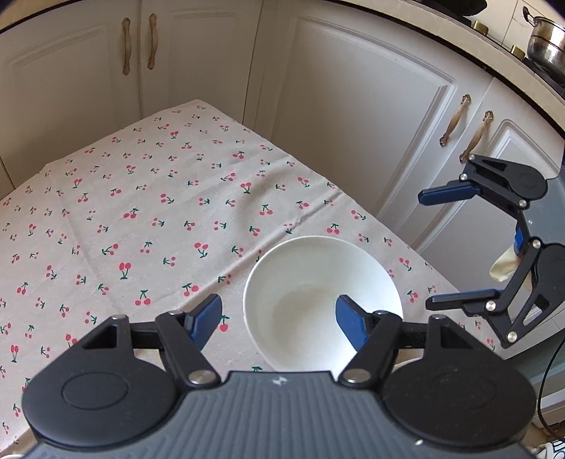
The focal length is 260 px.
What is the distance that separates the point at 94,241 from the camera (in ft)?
0.701

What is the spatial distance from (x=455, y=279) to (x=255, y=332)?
0.709 m

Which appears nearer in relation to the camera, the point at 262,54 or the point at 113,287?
the point at 113,287

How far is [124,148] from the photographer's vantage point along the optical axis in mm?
299

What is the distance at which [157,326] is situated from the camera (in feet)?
0.297

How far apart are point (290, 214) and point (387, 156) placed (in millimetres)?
472

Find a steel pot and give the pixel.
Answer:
[547,46]

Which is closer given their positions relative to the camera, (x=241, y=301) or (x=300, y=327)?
(x=300, y=327)

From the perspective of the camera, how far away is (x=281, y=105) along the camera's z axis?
0.747m

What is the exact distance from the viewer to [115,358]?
5.9 cm

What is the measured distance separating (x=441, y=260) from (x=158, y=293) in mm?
713

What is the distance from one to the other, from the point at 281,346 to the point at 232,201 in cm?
16.1

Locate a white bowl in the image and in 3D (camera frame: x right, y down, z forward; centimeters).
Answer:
(300, 279), at (1.5, 2.9, 18.2)

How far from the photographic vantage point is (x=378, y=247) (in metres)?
0.273

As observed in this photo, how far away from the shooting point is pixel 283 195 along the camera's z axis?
11.62 inches

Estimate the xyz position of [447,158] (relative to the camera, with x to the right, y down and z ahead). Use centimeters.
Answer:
(38.9, -18.3, 50.1)

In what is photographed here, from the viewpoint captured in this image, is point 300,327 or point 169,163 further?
point 169,163

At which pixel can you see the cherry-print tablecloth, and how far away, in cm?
(141,212), 24.6 cm

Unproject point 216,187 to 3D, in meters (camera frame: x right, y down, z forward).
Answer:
(-0.070, -0.055, 0.282)

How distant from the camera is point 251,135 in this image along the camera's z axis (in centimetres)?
36.0
